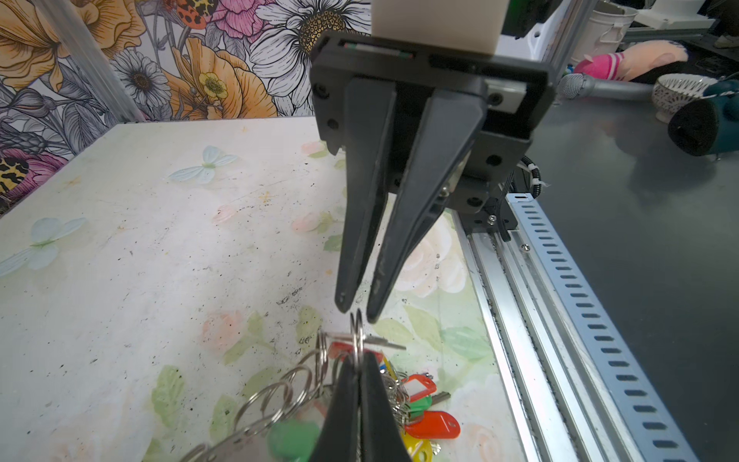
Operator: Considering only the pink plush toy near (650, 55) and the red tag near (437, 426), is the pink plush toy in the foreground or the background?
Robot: The background
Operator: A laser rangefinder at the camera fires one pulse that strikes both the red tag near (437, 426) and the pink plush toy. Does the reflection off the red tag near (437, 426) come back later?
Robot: No
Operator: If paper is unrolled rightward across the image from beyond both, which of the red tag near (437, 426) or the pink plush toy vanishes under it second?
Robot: The pink plush toy
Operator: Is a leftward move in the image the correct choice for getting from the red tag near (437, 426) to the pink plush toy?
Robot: No
